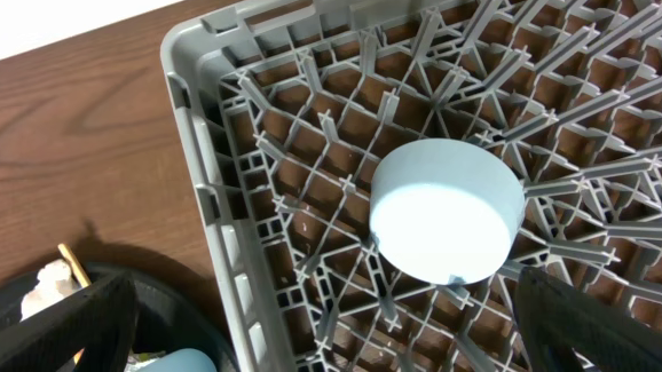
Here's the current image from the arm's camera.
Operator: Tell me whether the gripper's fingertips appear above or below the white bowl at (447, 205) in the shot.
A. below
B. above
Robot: A
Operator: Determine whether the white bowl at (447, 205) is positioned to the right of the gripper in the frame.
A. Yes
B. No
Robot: A
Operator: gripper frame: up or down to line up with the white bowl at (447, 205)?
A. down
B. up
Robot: A
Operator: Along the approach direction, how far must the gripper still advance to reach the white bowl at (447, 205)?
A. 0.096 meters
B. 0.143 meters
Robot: B
